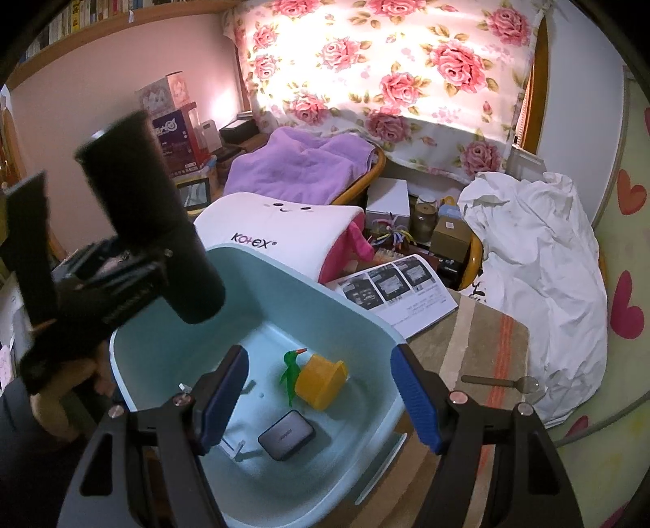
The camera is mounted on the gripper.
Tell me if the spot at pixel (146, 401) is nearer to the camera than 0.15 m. no
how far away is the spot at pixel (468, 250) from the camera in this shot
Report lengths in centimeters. Maybe 77.9 cm.
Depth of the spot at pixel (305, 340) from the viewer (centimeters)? I'd estimate 37.7 cm.
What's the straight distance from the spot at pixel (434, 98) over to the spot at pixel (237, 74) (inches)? Estimated: 44.0 in.
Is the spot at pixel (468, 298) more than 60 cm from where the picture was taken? no
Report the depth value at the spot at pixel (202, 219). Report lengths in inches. Its depth is about 20.5 in.
